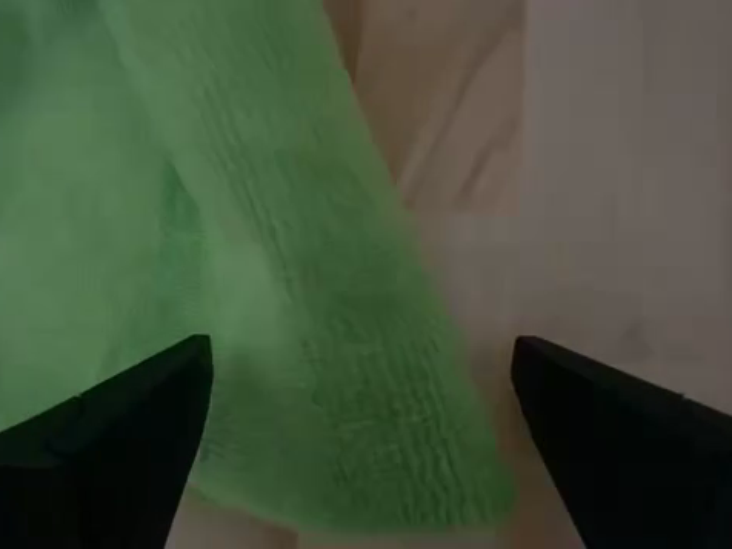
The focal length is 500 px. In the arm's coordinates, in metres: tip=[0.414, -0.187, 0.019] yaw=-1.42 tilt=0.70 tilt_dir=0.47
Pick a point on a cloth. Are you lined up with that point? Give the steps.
Cloth: at (339, 349)
Going straight down, the gripper lands at: (384, 373)
Error right in the image ~ -0.010 m
Error up in the image ~ 0.006 m
Image right, in the arm's axes = (cos(yaw), sin(yaw)) = (cos(-1.42), sin(-1.42)) = (0.150, -0.989)
Image up, in the arm's axes = (-sin(yaw), cos(yaw)) = (0.989, 0.150)
Move = error right * image right + error up * image up = -0.010 * (0.150, -0.989) + 0.006 * (0.989, 0.150) = (0.004, 0.011) m
New position = tip + move = (0.414, -0.187) + (0.004, 0.011) = (0.418, -0.176) m
Distance to move = sqrt(0.004**2 + 0.011**2) = 0.012 m
Lined up (within 0.02 m)? 0.012 < 0.02, so yes
